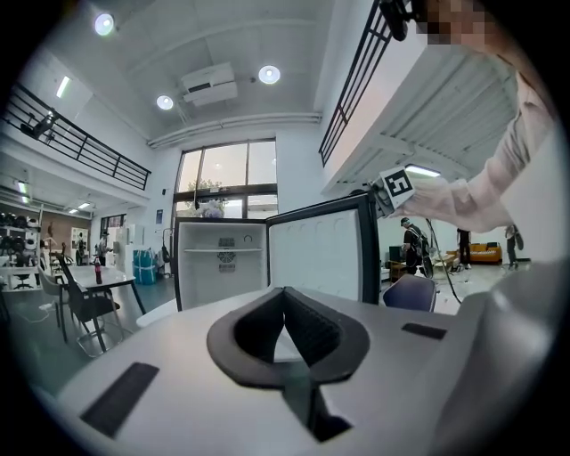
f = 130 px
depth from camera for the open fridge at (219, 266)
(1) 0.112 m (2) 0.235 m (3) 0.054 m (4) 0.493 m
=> (4)
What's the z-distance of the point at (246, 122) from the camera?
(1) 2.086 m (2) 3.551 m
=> (2)
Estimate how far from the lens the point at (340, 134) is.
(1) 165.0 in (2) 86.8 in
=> (2)
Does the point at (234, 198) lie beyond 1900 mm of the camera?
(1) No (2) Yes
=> (2)
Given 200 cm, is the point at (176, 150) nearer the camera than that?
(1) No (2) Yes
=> (1)
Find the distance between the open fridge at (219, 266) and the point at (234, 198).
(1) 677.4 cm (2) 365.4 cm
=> (2)
